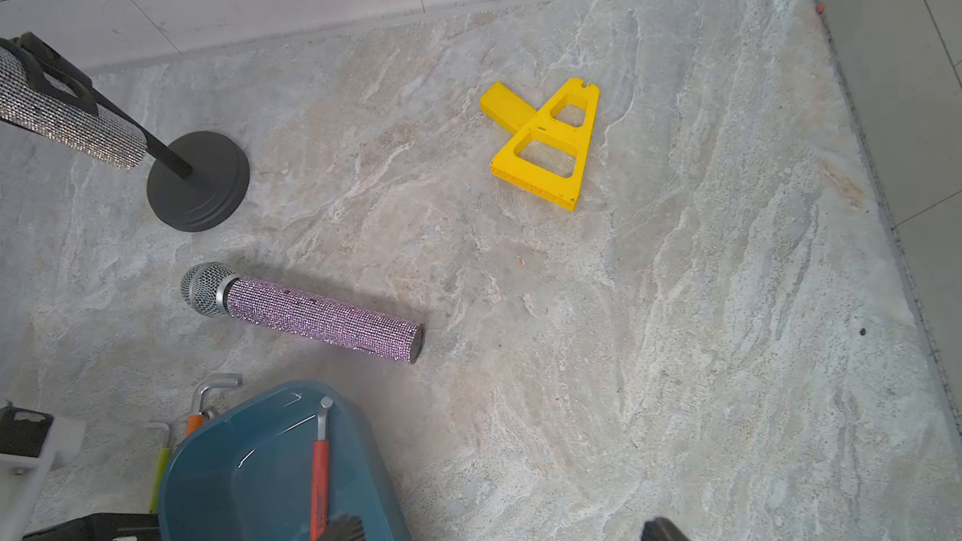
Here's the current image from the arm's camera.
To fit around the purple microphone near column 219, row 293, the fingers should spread 0.041 metres.
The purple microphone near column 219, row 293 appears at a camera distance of 0.398 metres.
